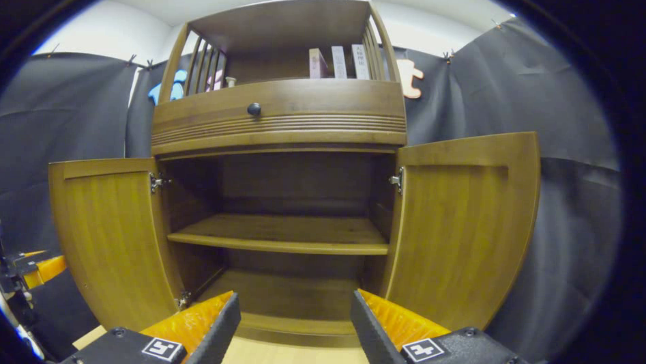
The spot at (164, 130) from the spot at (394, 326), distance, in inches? 21.5 in
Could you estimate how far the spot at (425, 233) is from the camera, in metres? 0.290 m
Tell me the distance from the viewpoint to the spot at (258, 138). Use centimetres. 38.8 cm
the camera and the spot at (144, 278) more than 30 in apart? no
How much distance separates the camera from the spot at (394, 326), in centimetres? 9.0 cm
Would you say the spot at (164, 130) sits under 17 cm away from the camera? no
